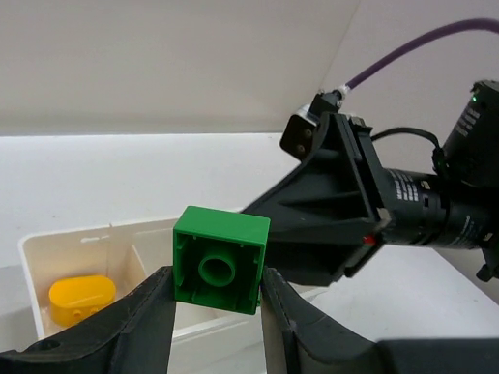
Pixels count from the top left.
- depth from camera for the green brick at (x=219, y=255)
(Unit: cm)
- It's roughly 13.2 centimetres from the lens.
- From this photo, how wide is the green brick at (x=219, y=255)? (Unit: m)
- Roughly 0.032 metres.
